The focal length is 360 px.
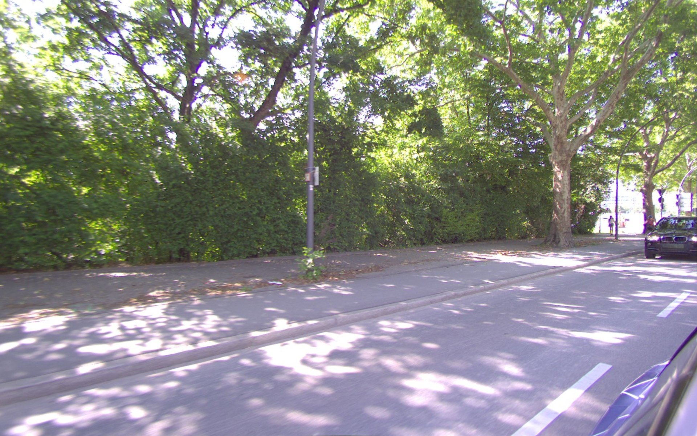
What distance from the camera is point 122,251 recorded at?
8.72 meters

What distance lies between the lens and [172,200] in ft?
29.9

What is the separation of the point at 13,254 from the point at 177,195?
3.41 meters

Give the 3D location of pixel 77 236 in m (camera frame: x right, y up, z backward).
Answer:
(-6.05, -0.49, -8.20)

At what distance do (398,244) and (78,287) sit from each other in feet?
37.1

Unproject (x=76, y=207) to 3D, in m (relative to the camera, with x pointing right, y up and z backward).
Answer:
(-5.84, 0.14, -7.89)

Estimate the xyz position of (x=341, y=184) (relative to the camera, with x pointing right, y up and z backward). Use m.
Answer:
(-0.07, 0.96, -12.23)

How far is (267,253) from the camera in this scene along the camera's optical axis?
38.9ft

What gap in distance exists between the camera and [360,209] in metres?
13.4

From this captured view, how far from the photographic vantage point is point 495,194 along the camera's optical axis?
774 inches

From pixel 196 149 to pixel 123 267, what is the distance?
10.7 ft

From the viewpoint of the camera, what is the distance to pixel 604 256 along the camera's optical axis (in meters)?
13.8

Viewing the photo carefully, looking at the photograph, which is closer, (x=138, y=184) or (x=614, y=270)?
(x=138, y=184)

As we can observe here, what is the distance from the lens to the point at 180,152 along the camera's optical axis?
9365mm

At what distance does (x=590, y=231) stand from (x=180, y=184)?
33392 millimetres

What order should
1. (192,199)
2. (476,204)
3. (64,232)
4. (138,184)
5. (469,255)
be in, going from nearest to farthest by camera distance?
(64,232)
(138,184)
(192,199)
(469,255)
(476,204)

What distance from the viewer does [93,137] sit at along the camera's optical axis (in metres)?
8.27

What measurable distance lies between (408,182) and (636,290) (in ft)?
32.0

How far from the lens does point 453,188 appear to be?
59.1ft

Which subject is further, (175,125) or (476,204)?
(476,204)

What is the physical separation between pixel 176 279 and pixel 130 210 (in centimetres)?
231

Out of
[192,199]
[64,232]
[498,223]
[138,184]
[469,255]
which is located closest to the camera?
[64,232]

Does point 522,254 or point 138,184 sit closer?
point 138,184
